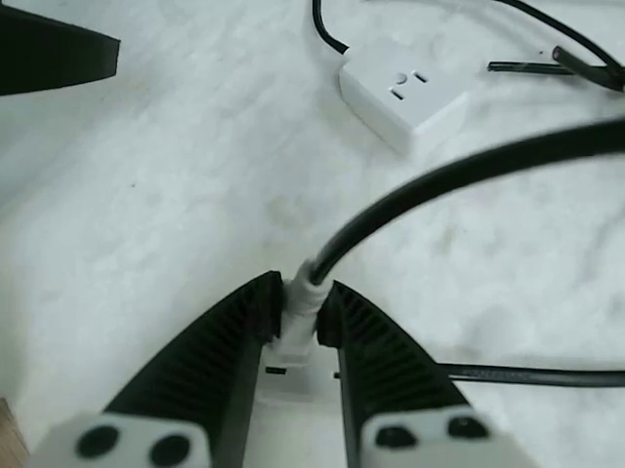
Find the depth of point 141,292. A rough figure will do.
around 18 centimetres
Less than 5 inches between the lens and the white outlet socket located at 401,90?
no
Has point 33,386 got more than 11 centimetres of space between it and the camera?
yes
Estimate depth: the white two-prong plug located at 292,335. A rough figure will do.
around 13 centimetres
